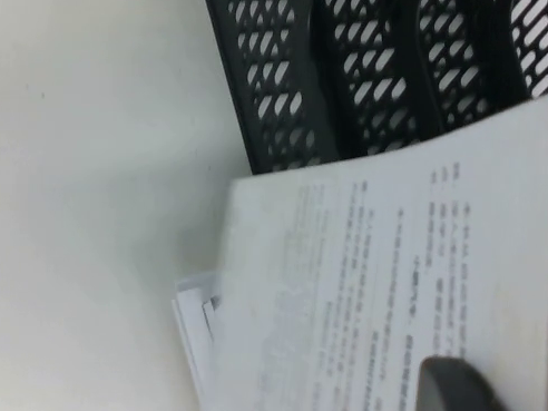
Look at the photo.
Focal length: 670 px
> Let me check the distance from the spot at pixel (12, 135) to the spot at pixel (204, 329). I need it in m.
Looks like 0.174 meters.
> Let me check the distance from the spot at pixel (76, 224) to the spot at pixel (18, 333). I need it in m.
Looks like 0.076 meters.
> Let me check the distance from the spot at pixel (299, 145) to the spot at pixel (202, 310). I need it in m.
Looks like 0.118 meters.
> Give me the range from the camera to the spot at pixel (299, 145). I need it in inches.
That's 16.4 inches.
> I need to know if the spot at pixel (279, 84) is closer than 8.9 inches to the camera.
Nope
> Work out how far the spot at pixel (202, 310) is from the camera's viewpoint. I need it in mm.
Estimated at 386 millimeters.
